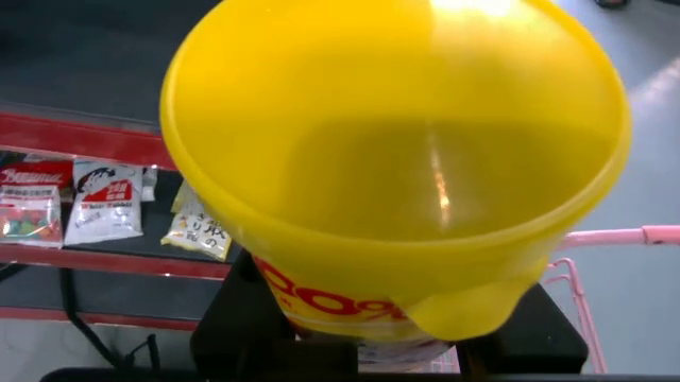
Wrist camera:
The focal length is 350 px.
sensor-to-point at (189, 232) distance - 69 centimetres.
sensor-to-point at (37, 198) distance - 66 centimetres.
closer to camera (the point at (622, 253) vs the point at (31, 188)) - The point at (31, 188).
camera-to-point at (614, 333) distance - 134 centimetres.
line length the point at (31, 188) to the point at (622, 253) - 203 centimetres.
